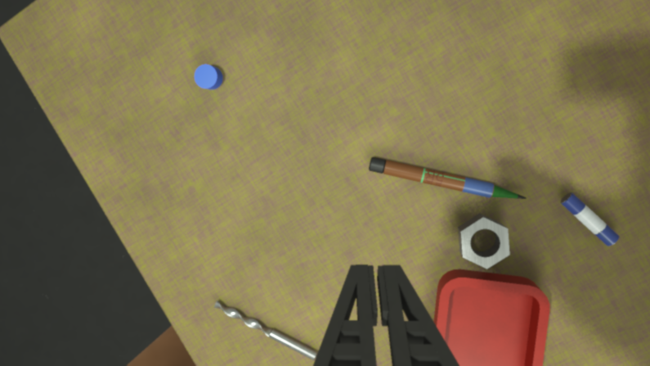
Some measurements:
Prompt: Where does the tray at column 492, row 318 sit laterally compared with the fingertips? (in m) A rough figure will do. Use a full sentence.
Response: In the left-right direction, the tray at column 492, row 318 is displaced from the claw by 0.11 m to the right.

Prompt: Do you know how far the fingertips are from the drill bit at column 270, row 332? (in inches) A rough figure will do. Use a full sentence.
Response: The gap from the gripper tips to the drill bit at column 270, row 332 is around 12 in.

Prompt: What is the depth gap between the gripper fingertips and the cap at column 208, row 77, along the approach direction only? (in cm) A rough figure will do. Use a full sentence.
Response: Along the tool axis, the cap at column 208, row 77 sits beyond the tool tip by 27 cm.

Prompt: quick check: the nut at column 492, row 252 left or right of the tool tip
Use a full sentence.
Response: The nut at column 492, row 252 is positioned to the gripper's right.

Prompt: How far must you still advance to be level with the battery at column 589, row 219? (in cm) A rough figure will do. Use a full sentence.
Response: To be level with the battery at column 589, row 219, the gripper must still advance 20 cm.

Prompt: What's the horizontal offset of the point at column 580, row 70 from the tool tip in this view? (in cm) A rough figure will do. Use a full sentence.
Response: Lining my fingers up with the point at column 580, row 70 takes a sideways move of 16 cm to the right.

